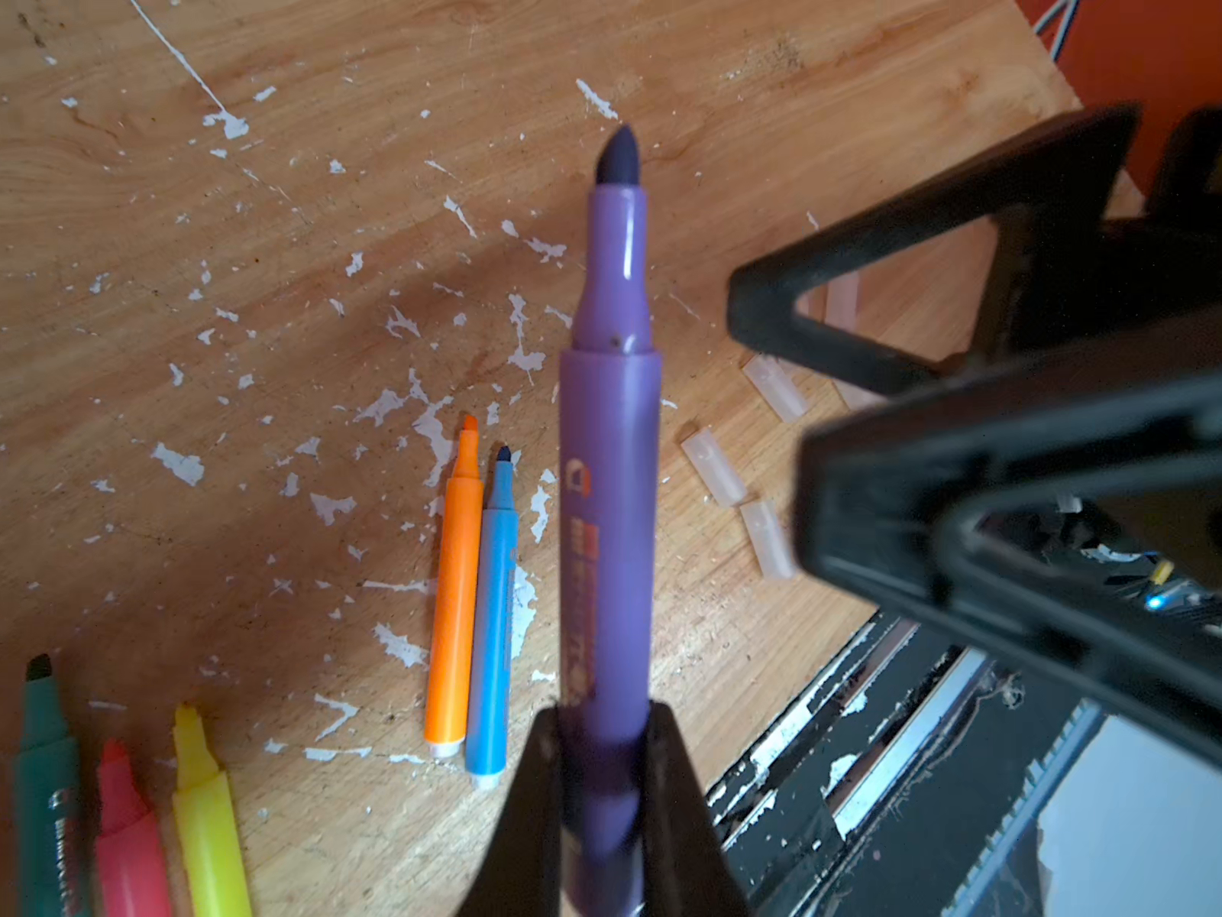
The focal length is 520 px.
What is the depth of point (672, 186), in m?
0.28
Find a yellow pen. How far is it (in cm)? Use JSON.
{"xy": [202, 788], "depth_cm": 17.2}
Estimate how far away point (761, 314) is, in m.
0.12
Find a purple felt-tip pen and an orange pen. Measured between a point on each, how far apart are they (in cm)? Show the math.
Purple felt-tip pen: at (609, 364), depth ≈ 6.8 cm
Orange pen: at (452, 647), depth ≈ 20.0 cm
Gap across the image ≈ 10.2 cm
Depth gap = 20.0 - 6.8 = 13.2 cm
Total distance = √(gap across the image² + depth gap²) = √(10.2² + 13.2²) = 16.7 cm
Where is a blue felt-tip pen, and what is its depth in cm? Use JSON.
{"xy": [498, 520], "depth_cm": 21.3}
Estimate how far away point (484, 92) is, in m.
0.26
